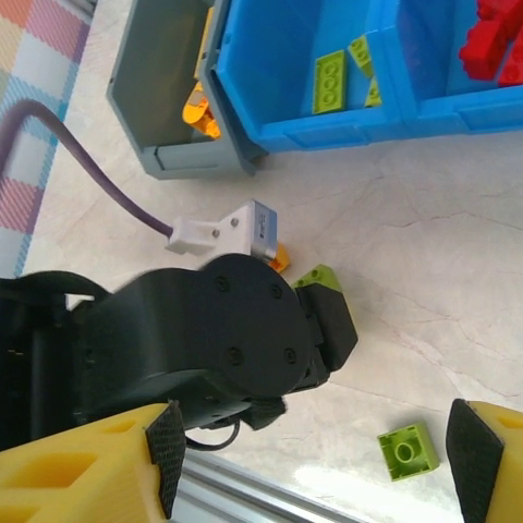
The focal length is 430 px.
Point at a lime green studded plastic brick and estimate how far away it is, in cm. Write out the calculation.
Location: (411, 457)
Edges: (385, 460), (431, 444)
Size in pixels = sqrt((431 - 385)^2 + (460 - 444)^2) = 49 px
Real size ≈ 3.5 cm
Depth = focal length * real size / size in pixels = 430 * 3.5 / 49 = 30.7 cm
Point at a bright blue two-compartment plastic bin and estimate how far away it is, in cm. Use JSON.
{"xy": [275, 38], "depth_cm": 40.9}
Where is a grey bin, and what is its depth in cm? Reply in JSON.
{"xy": [151, 84], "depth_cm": 48.7}
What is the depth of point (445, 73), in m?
0.357
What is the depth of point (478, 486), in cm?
7.8
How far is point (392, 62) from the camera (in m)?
0.292
